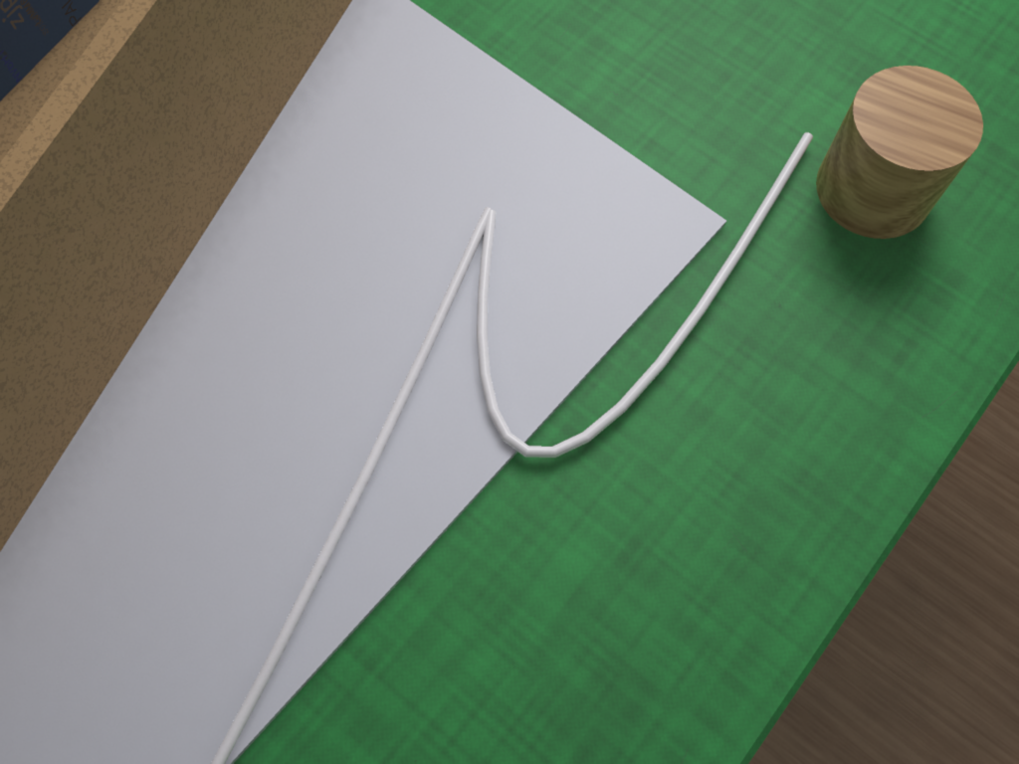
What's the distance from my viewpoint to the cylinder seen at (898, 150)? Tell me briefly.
The depth of the cylinder seen at (898, 150) is 0.266m.
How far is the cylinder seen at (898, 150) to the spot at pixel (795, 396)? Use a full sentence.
The segment joining the cylinder seen at (898, 150) and the spot at pixel (795, 396) has a length of 0.073m.
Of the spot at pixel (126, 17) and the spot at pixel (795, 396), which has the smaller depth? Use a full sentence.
Of the spot at pixel (126, 17) and the spot at pixel (795, 396), the camera is closer to the spot at pixel (126, 17).
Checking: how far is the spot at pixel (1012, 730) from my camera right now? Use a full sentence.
The estimated depth of the spot at pixel (1012, 730) from the camera is 0.879m.
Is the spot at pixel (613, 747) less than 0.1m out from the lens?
no
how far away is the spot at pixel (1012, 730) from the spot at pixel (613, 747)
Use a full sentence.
Taking depth into account, the spot at pixel (613, 747) and the spot at pixel (1012, 730) are 0.803m apart.
